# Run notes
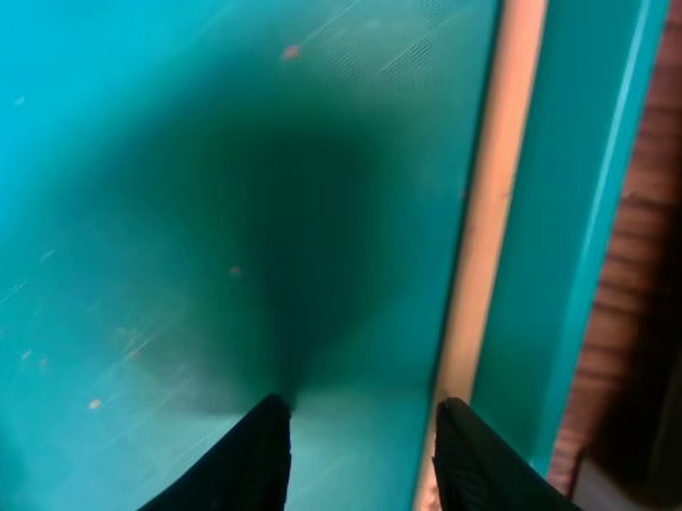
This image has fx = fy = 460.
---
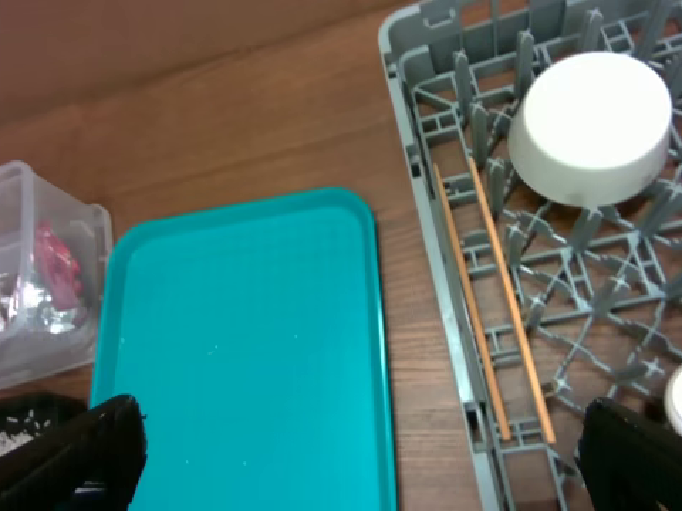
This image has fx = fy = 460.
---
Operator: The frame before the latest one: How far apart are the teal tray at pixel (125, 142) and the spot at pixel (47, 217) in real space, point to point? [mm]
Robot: 21 millimeters
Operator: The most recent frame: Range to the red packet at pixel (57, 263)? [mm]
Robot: 468 millimeters
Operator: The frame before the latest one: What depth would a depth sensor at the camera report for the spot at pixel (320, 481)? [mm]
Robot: 108 millimeters
